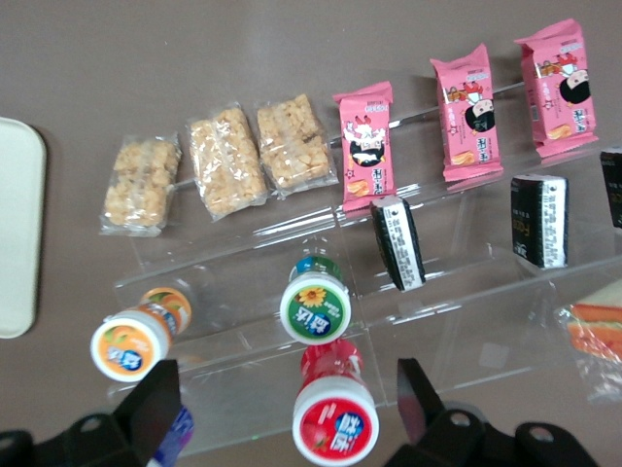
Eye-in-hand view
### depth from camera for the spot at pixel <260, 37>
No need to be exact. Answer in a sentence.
The estimated depth of the spot at pixel <260, 37> from the camera is 0.41 m.

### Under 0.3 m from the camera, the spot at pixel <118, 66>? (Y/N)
N

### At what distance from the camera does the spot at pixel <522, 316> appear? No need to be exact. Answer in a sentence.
From the lens, the spot at pixel <522, 316> is about 0.46 m away.

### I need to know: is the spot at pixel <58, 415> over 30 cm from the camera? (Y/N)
Y

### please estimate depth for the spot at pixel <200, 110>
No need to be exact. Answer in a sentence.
The distance between the lens and the spot at pixel <200, 110> is 0.42 m.

